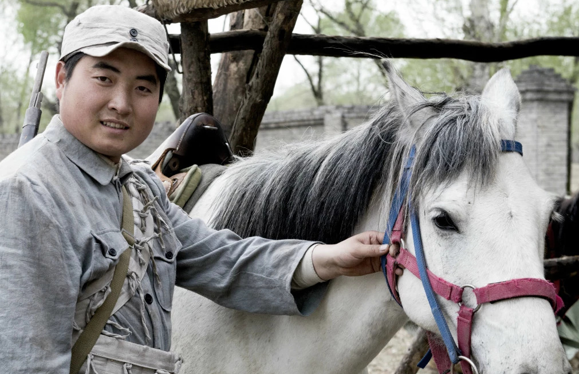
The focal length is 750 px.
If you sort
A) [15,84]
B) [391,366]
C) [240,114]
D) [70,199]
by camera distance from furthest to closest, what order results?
[15,84], [391,366], [240,114], [70,199]

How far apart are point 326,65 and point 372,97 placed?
1.94 meters

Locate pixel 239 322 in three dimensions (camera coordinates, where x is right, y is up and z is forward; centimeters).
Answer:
(-15, -41, 225)

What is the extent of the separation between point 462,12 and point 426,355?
15.3m

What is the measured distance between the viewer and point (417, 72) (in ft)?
60.7

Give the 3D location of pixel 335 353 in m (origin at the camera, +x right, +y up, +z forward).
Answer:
(0.13, -0.46, 2.09)

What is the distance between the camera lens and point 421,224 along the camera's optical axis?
5.86ft

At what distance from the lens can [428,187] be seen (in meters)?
1.79

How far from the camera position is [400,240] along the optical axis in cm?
184

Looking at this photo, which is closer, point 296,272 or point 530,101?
point 296,272

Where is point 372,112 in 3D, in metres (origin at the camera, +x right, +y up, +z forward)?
(0.24, 0.21, 2.18)

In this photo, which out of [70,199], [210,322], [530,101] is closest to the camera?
[70,199]

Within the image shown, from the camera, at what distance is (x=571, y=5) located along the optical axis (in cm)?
2049

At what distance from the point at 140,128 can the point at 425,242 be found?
71 centimetres

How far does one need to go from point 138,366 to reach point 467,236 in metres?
0.78

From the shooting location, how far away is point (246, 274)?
204 cm

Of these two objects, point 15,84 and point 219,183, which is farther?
point 15,84

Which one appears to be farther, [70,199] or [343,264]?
[343,264]

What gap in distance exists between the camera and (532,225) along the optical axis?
5.53 ft

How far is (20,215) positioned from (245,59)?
270 centimetres

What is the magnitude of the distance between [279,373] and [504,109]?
954mm

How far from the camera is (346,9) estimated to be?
14425 millimetres

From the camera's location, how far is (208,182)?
8.85 feet
